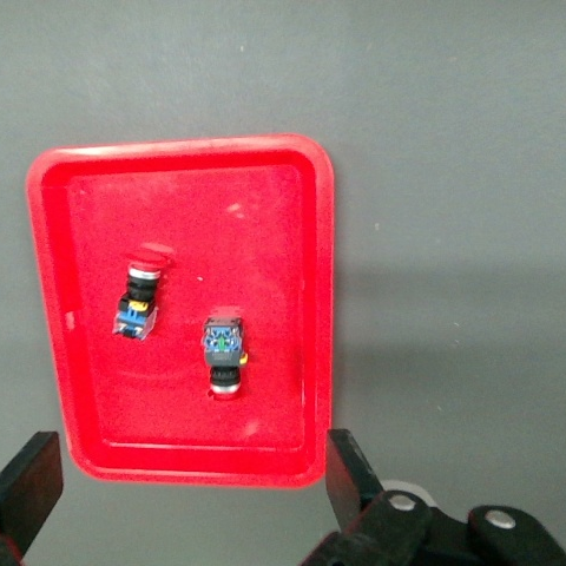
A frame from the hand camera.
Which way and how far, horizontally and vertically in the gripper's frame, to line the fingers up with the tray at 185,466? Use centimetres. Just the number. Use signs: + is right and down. -3.0, 15.1
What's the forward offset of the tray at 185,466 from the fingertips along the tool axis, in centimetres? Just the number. 29.9
